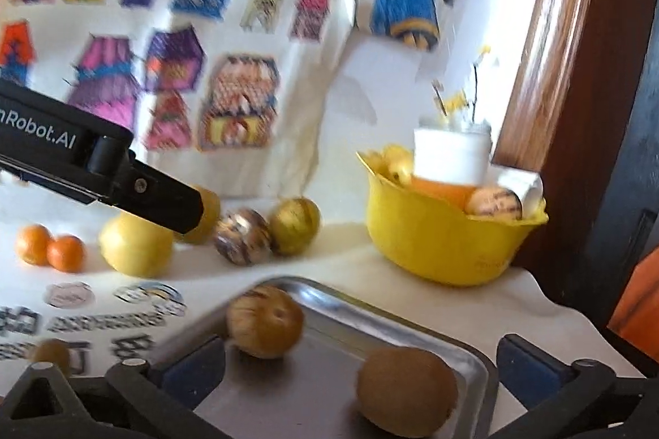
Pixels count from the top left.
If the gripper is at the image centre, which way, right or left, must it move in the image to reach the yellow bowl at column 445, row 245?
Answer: right
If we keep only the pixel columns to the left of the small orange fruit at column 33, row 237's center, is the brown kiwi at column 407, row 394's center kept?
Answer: no
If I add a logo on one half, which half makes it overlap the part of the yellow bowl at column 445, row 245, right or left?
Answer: right
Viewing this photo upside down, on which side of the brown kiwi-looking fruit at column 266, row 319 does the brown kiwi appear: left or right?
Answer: left
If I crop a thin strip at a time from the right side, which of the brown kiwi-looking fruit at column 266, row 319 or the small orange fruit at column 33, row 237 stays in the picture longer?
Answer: the small orange fruit
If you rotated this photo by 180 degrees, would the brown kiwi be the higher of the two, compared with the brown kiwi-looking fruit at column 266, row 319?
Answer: yes
